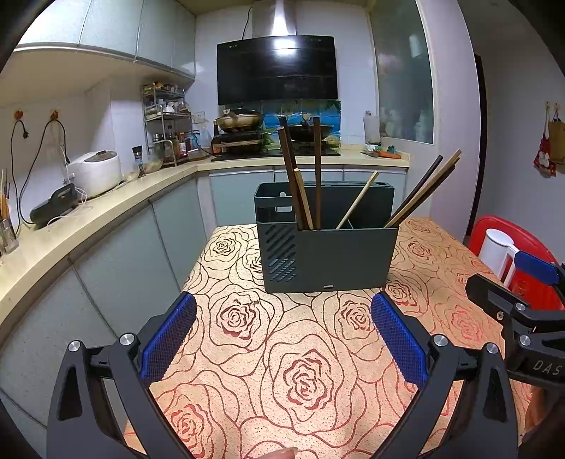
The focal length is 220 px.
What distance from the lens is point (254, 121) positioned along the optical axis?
1.201m

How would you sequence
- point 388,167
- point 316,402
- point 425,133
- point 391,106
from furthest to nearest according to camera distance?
point 391,106, point 388,167, point 425,133, point 316,402

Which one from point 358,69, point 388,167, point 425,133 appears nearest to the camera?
point 425,133

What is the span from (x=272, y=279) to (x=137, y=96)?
4.613 feet

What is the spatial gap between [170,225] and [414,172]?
124.9 centimetres

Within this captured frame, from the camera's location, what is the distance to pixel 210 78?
4.321 feet

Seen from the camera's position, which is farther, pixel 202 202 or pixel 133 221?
pixel 202 202

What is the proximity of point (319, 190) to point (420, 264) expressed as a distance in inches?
11.68

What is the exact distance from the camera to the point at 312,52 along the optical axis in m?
1.110

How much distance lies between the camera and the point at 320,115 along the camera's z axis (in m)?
1.438

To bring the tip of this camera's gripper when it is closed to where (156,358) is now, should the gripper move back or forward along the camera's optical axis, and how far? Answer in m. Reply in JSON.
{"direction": "back", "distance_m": 0.073}

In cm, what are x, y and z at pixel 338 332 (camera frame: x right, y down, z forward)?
(7.7, 13.4, 26.7)

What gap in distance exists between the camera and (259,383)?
206 mm

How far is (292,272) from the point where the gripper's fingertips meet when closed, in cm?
20.1

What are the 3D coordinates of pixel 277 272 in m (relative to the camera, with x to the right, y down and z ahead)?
(-0.007, 0.058, 0.330)

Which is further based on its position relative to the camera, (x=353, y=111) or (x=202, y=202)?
(x=353, y=111)

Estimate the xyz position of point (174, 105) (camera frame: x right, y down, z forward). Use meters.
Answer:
(-0.750, -0.902, 1.199)

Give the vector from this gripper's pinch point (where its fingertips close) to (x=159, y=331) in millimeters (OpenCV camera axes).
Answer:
(-46, 2, -64)

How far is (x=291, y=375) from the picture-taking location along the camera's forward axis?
214 millimetres

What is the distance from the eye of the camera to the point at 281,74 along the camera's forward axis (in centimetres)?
121.0

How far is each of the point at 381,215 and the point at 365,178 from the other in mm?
867

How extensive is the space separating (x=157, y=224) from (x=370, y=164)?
1071mm

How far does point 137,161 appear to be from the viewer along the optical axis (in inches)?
38.26

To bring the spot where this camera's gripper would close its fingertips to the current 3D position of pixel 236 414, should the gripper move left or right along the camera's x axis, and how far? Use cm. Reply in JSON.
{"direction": "left", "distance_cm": 4.8}

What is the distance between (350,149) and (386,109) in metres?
0.421

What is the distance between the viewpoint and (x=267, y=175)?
1120 millimetres

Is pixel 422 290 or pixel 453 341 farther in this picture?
pixel 422 290
